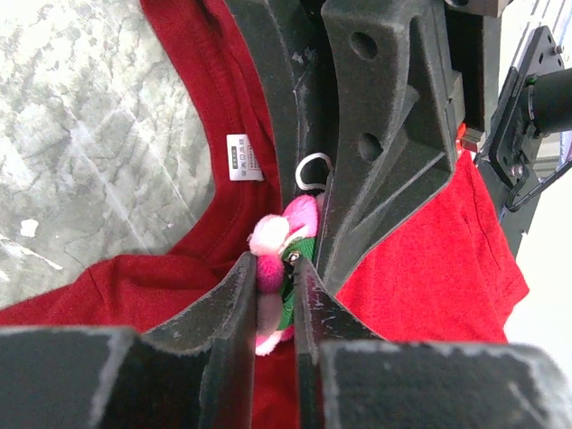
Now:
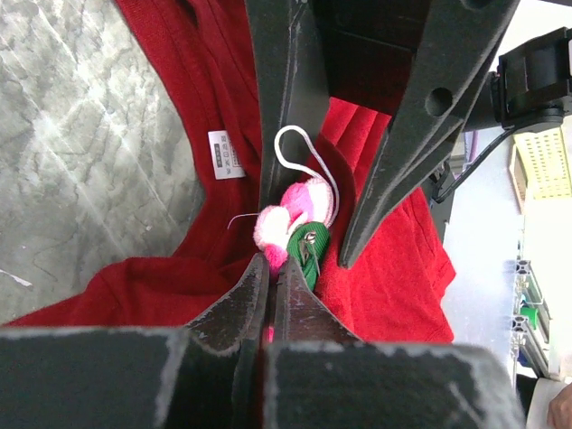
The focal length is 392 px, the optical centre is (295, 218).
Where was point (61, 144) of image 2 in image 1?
[94, 150]
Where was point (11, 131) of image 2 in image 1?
[52, 139]
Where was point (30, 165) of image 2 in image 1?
[66, 168]
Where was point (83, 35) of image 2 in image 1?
[119, 52]
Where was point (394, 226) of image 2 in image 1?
[449, 235]
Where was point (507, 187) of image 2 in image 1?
out of view
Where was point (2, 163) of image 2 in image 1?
[43, 166]
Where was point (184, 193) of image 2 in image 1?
[207, 194]
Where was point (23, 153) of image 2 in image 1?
[60, 157]
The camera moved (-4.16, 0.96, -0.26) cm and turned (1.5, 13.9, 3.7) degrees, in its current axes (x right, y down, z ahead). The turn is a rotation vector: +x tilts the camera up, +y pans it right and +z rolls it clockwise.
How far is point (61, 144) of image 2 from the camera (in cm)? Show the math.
Match in image 1: (94, 150)
Lens distortion: small
Corrected for the turn = (94, 150) rotated by (-1.5, -13.9, -3.7) degrees = (-50, 168)
Parallax in x = -50 - 61 = -111 px
Pixels from centre = -50 - 295 = -345 px
Depth = (focal length * move right - pixels from centre * move ahead) / parallax = (392 * (-4.16) - (-345) * (-0.26)) / (-111) = (-1630.72 - 89.7) / (-111) = -1720.42 / (-111) = 15.5 cm
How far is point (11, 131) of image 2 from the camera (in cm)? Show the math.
Match in image 1: (52, 139)
Lens distortion: small
Corrected for the turn = (52, 139) rotated by (-1.5, -13.9, -3.7) degrees = (-111, 156)
Parallax in x = -111 - 11 = -122 px
Pixels from centre = -111 - 295 = -406 px
Depth = (focal length * move right - pixels from centre * move ahead) / parallax = (392 * (-4.16) - (-406) * (-0.26)) / (-122) = (-1630.72 - 105.56) / (-122) = -1736.28 / (-122) = 14.2 cm
